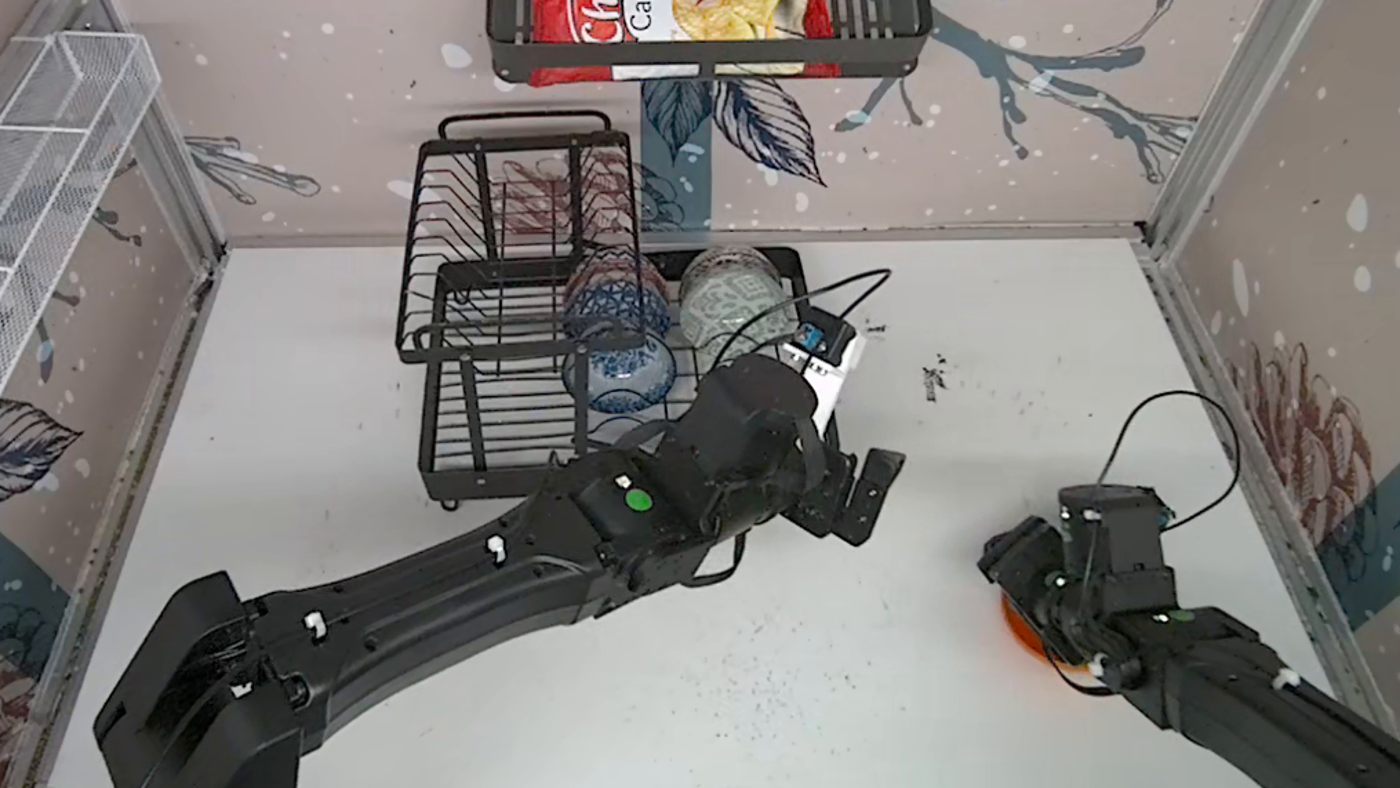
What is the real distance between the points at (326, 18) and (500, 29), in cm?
24.3
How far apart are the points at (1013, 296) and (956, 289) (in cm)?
7.5
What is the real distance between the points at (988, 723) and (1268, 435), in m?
0.498
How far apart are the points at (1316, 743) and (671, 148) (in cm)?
87.0
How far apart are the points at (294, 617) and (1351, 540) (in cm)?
99.0
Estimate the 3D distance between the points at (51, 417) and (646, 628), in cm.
60.8
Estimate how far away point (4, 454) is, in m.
0.902
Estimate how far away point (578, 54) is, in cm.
92.9
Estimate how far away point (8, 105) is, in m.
0.853
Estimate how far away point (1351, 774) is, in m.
0.492
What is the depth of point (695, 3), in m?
0.913
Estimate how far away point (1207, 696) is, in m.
0.591
